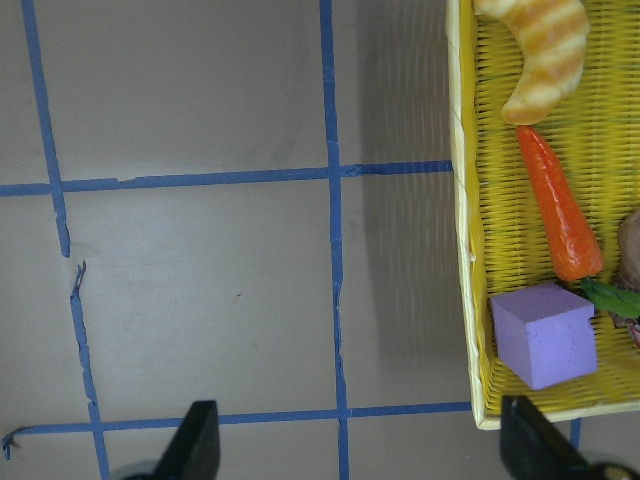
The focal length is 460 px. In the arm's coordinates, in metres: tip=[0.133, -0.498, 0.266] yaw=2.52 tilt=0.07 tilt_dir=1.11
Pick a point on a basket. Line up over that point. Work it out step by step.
Basket: at (592, 130)
Where the gripper would land: (332, 255)
Error right in the picture ≈ 0.226 m
Error up in the picture ≈ 0.110 m
Picture right, in the arm's axes = (cos(yaw), sin(yaw)) = (cos(2.52), sin(2.52)) = (-0.813, 0.582)
Picture up, in the arm's axes = (-sin(yaw), cos(yaw)) = (-0.582, -0.813)
Move = error right × picture right + error up × picture up = 0.226 × (-0.813, 0.582) + 0.110 × (-0.582, -0.813) = (-0.248, 0.042) m
Target = tip + move = (0.133, -0.498) + (-0.248, 0.042) = (-0.115, -0.456) m
Distance to move = √((-0.248)² + 0.042²) = 0.252 m
Lined up before the move (within 0.02 m)? 0.252 ≥ 0.02, so no
